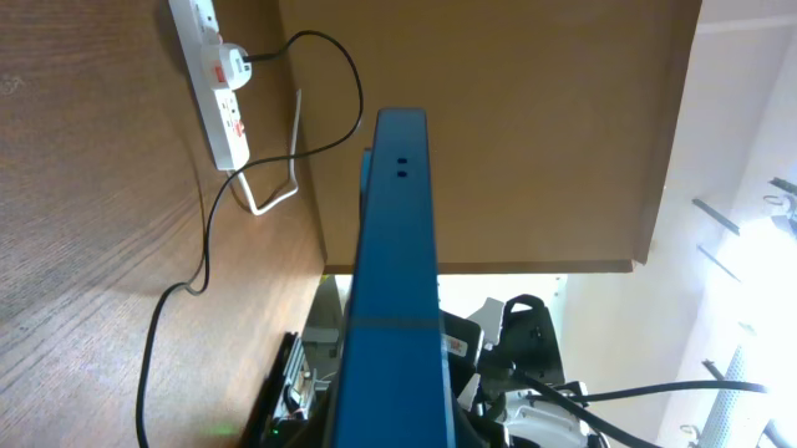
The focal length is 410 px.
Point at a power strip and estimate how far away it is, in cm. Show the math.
Pixel: (233, 149)
Opposite edges: (193, 88), (249, 72)
Size in the image = √((249 − 193)² + (88 − 72)²) = 58 px
Physical size ≈ 6.8 cm
Depth = focal length × physical size / size in the image = 410 × 6.8 / 58 = 48.1 cm
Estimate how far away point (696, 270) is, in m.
2.81
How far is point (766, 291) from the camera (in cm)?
259.8
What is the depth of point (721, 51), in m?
2.22
